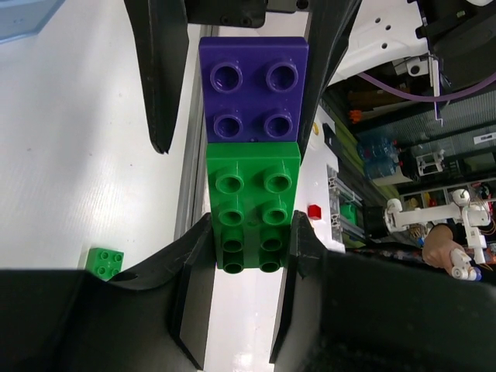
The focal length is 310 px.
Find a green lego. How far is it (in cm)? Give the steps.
Location: (252, 176)
Edges: (211, 208), (293, 208)
Apparent size = 293 - 211 = 82 px
Actual size ~ 3.0 cm
Depth = focal length * actual size / apparent size = 310 * 3.0 / 82 = 11.3 cm
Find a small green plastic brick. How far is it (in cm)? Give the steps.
Location: (104, 263)
Edges: (86, 259), (120, 268)
Apparent size = sqrt((120 - 86)**2 + (268 - 259)**2) = 35 px
Actual size ~ 3.6 cm
Depth = focal length * actual size / apparent size = 310 * 3.6 / 35 = 31.9 cm
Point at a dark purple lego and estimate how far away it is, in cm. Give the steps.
Location: (252, 75)
Edges: (253, 37), (253, 141)
Apparent size = 141 - 37 = 104 px
Actual size ~ 3.2 cm
Depth = focal length * actual size / apparent size = 310 * 3.2 / 104 = 9.5 cm
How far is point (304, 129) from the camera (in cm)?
11.6
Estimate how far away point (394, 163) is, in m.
4.107
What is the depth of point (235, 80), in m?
0.091
